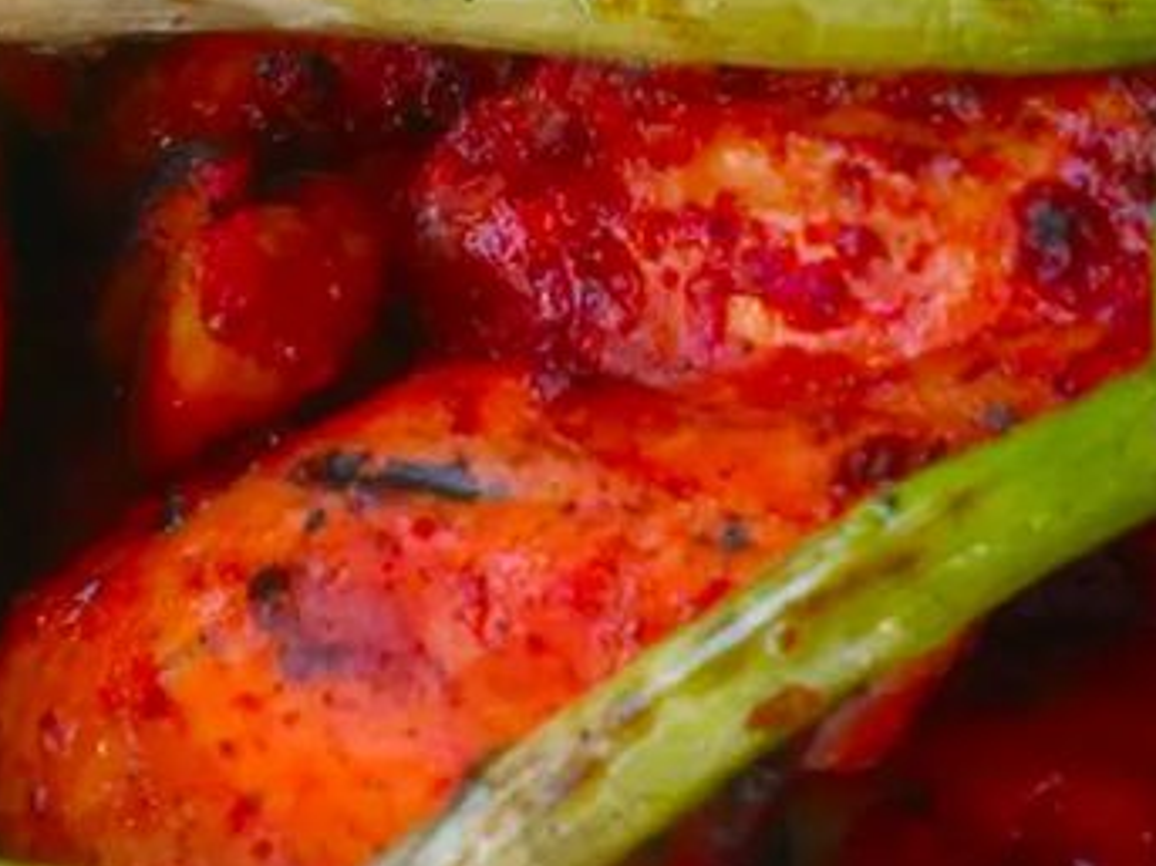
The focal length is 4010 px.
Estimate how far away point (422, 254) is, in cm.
36.9
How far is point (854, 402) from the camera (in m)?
0.347
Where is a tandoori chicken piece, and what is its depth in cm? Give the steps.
Pixel: (790, 220)
Edge pixels: (419, 240), (1154, 193)
Size in the image = sqrt((1154 - 419)^2 + (240 - 193)^2) = 737 px
Real size: about 6.5 cm
Distance from the camera = focal length * real size / size in the image = 4010 * 6.5 / 737 = 35.4 cm
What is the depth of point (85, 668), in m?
0.351
